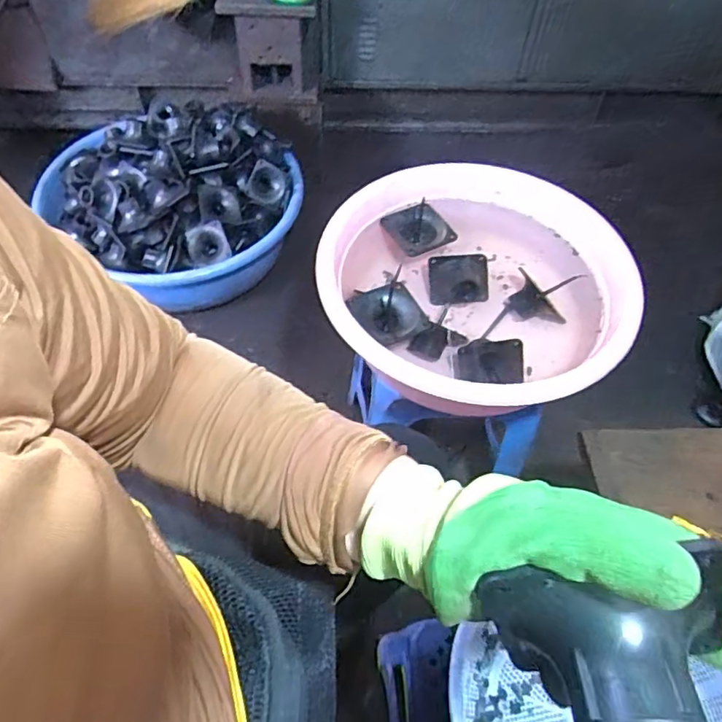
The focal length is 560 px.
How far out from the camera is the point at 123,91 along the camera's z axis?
69.08 inches

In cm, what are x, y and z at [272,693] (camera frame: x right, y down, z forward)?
(-5.0, 18.7, 31.6)

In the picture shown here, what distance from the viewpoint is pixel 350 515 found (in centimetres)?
27.6

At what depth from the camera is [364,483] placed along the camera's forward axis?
0.909ft

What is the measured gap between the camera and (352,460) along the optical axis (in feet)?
0.924

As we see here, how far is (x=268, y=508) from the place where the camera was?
0.302 metres

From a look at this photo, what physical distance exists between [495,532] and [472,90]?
6.090ft

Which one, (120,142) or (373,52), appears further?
(373,52)

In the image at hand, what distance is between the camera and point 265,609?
33.8cm

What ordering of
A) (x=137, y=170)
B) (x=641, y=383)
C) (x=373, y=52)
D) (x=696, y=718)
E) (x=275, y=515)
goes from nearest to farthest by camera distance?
(x=696, y=718), (x=275, y=515), (x=137, y=170), (x=641, y=383), (x=373, y=52)

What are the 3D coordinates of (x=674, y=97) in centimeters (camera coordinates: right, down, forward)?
(101.4, -85.3, 182.1)

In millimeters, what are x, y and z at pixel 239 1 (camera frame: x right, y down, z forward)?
(-304, -898, 1407)

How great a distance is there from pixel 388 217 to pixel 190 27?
1.190m

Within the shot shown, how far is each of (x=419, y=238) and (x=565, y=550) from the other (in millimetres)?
723

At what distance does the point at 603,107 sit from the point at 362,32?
833mm

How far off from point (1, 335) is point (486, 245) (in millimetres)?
829

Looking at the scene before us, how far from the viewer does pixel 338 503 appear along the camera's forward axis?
0.901 ft

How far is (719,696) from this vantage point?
528 millimetres

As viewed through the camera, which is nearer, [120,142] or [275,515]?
[275,515]

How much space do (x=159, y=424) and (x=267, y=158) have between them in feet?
3.905

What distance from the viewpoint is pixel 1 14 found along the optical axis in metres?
1.648

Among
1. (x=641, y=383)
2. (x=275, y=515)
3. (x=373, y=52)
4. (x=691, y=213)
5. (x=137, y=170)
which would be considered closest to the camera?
(x=275, y=515)

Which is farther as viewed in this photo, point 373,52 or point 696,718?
point 373,52
